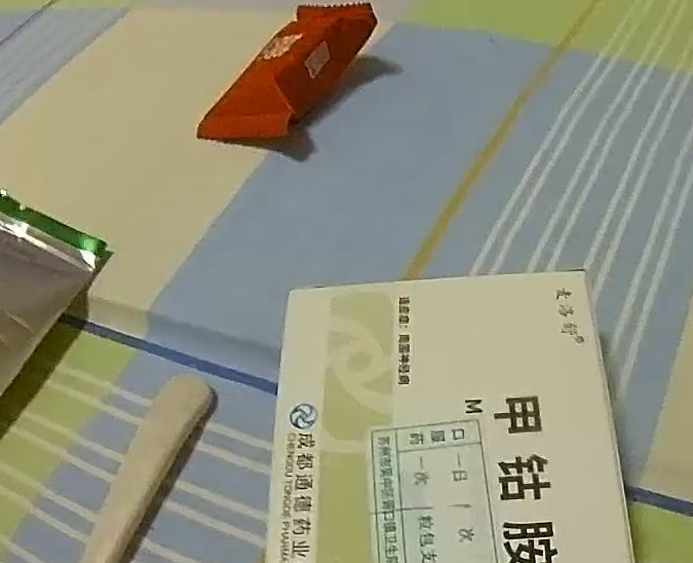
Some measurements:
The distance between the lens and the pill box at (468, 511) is 12.8 centimetres.
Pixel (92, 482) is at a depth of 19.0 centimetres.
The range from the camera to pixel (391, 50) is 29.5 centimetres.
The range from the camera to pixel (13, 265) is 22.0 centimetres.
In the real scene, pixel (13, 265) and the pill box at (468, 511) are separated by 16.1 centimetres, point to point.
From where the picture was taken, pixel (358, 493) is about 13.4 centimetres away.
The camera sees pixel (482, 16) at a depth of 30.5 centimetres.
